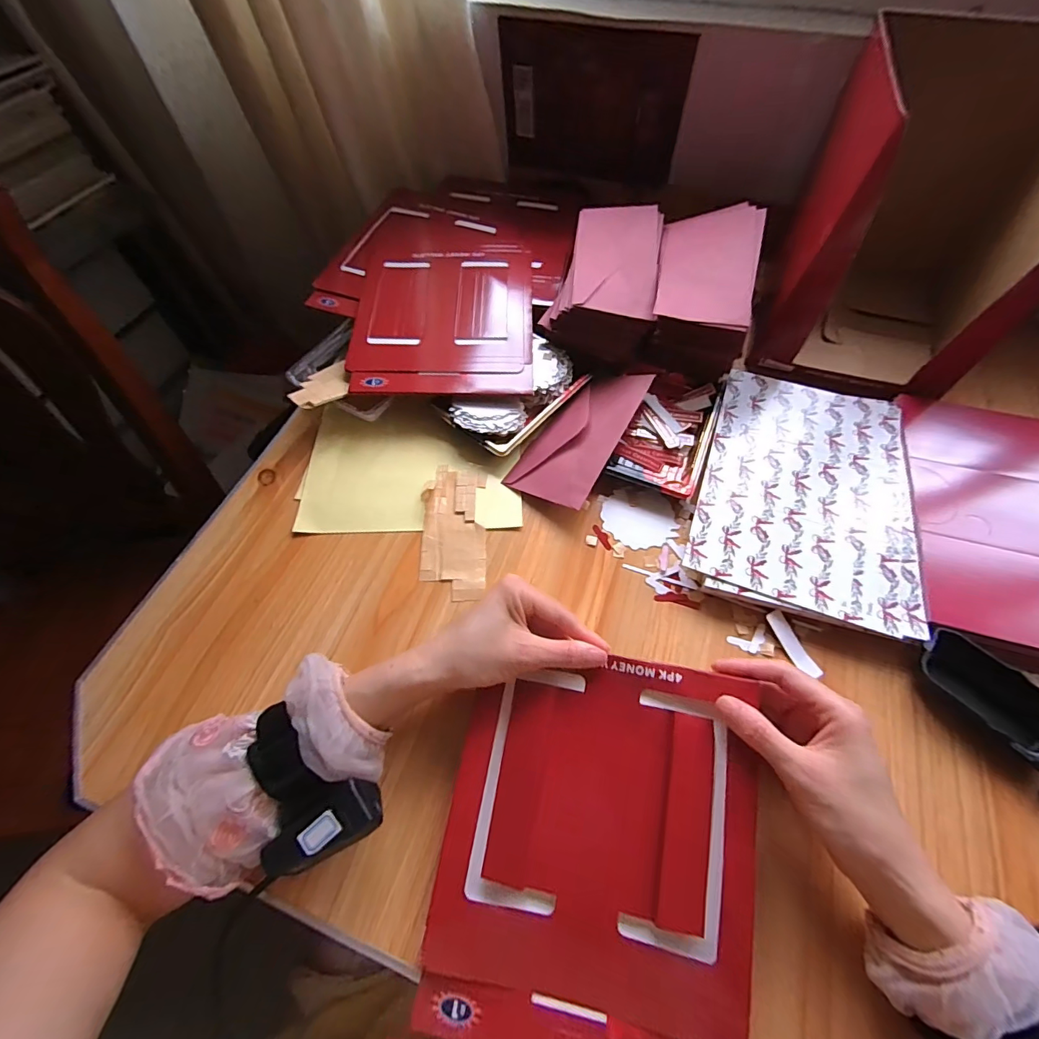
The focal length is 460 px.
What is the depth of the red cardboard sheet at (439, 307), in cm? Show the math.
Edges: (354, 319), (532, 319)
Real size ≈ 21.3 cm
Size in the image = 532 - 354 = 178 px
Depth = focal length × real size / size in the image = 460 × 21.3 / 178 = 55.0 cm
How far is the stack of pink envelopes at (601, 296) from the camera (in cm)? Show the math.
Edges: (648, 205), (590, 362)
Real size ≈ 20.2 cm
Size in the image = √((648 - 590)² + (362 - 205)²) = 167 px
Depth = focal length × real size / size in the image = 460 × 20.2 / 167 = 55.6 cm
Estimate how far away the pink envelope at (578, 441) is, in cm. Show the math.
Edges: (624, 374), (551, 504)
Real size ≈ 15.5 cm
Size in the image = √((624 - 551)² + (504 - 374)²) = 149 px
Depth = focal length × real size / size in the image = 460 × 15.5 / 149 = 47.9 cm
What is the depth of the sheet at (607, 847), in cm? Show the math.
Edges: (619, 656), (619, 1038)
Real size ≈ 25.0 cm
Size in the image = 1038 - 656 = 382 px
Depth = focal length × real size / size in the image = 460 × 25.0 / 382 = 30.1 cm
